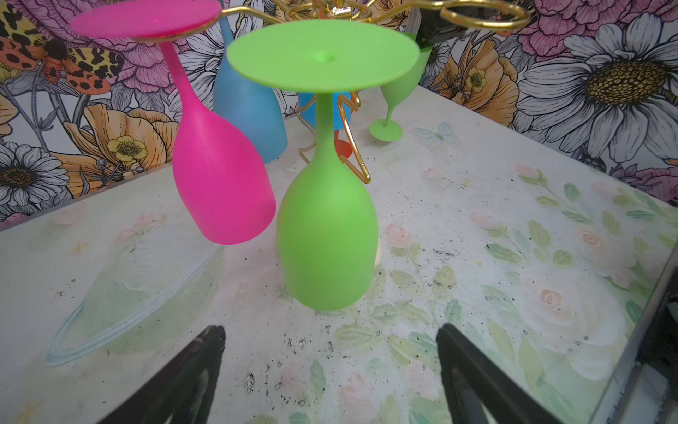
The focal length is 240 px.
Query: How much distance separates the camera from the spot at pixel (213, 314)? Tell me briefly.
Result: Looking through the camera, the spot at pixel (213, 314) is about 33cm away.
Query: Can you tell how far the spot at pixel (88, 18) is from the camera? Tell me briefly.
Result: The spot at pixel (88, 18) lies at roughly 13cm from the camera.
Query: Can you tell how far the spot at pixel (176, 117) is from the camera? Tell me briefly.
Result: From the lens, the spot at pixel (176, 117) is about 53cm away.
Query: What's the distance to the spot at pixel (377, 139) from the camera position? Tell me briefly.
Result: The distance between the lens and the spot at pixel (377, 139) is 58cm.
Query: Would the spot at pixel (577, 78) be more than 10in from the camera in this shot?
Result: Yes.
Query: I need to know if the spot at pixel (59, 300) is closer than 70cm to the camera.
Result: Yes.
